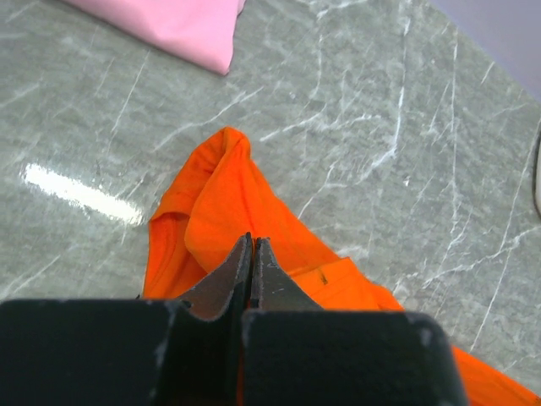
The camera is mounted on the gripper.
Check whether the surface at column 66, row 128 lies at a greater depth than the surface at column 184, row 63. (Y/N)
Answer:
N.
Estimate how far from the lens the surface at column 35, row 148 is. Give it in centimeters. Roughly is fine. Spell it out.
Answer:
Twenty-four centimetres.
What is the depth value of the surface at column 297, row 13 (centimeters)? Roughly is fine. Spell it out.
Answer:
Thirty-seven centimetres.
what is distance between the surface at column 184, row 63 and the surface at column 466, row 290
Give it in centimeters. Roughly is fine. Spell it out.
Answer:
Forty-three centimetres.
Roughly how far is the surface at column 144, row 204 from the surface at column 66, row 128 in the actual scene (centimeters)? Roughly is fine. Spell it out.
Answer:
Eight centimetres.
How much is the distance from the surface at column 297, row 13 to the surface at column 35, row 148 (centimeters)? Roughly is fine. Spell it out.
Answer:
Thirty centimetres.
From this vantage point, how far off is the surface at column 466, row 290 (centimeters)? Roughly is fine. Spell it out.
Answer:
Forty-two centimetres.
